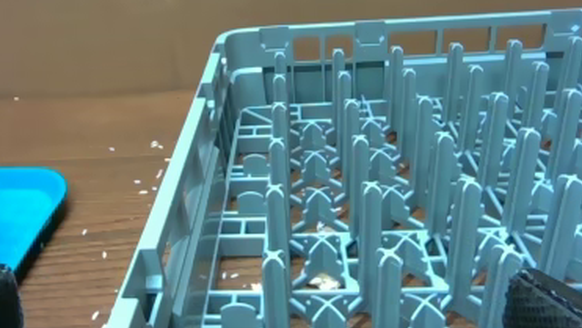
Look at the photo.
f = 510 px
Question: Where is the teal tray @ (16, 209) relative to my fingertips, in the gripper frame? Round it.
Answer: Left: 0.21 m, down: 0.19 m, forward: 0.28 m.

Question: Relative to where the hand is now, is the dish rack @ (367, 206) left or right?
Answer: Right.

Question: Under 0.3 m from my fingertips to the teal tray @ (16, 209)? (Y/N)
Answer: N.

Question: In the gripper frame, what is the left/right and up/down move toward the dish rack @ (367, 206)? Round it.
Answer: Right: 0.05 m, down: 0.08 m.

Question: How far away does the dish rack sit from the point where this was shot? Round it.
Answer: 0.25 m.

